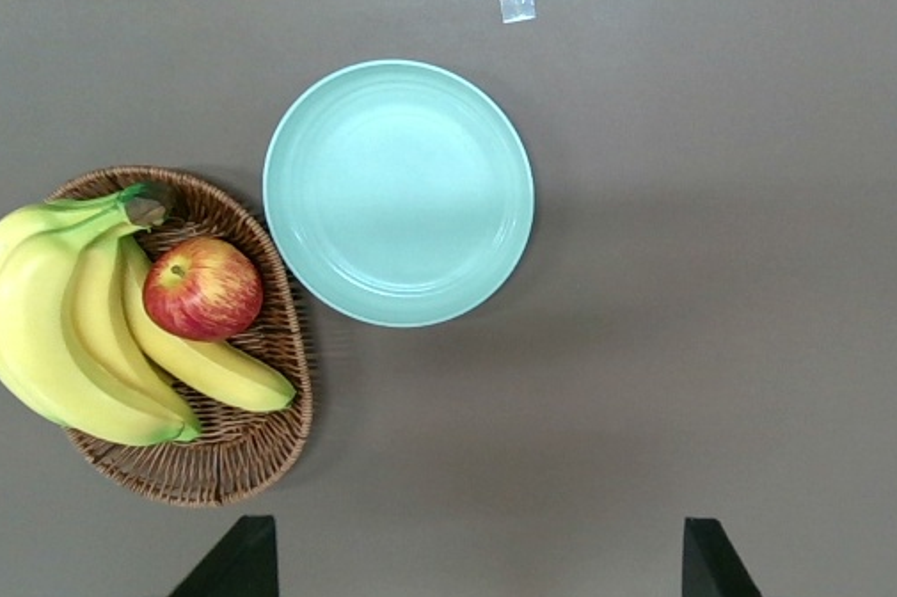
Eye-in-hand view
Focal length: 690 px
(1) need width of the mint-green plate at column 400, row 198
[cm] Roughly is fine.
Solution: 20 cm
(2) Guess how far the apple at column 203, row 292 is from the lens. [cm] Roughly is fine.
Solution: 48 cm
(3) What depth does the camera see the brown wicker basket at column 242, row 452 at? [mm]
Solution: 573 mm
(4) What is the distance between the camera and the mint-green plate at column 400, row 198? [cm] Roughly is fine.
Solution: 52 cm
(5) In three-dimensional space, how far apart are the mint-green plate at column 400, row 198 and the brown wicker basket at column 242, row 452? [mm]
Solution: 256 mm
